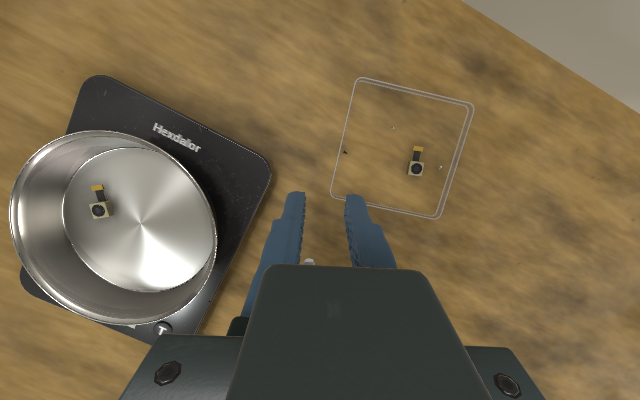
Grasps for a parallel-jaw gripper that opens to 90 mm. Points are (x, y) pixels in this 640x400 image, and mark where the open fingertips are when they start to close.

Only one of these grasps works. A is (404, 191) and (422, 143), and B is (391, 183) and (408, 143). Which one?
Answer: A

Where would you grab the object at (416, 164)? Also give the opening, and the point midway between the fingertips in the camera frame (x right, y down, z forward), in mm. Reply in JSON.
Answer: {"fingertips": [[395, 162], [432, 173]], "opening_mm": 37, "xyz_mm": [87, -30, 244]}

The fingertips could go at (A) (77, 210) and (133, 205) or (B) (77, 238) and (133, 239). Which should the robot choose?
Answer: A

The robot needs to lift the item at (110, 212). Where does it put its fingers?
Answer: [[84, 210], [126, 206]]

